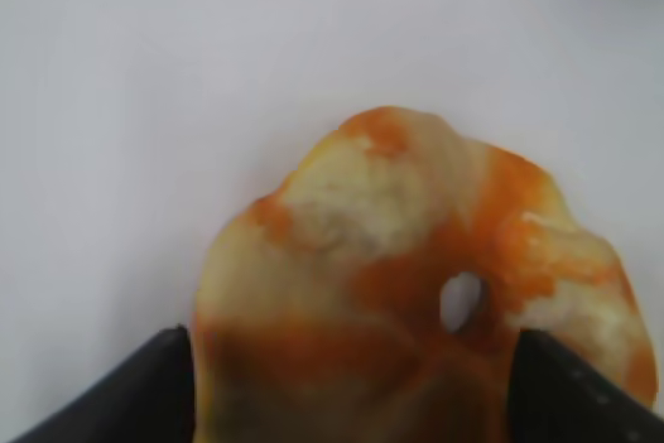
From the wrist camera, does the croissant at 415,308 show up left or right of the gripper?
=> Right.
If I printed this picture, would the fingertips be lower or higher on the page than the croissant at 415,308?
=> Lower.
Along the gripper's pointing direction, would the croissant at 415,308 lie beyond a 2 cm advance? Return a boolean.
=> False
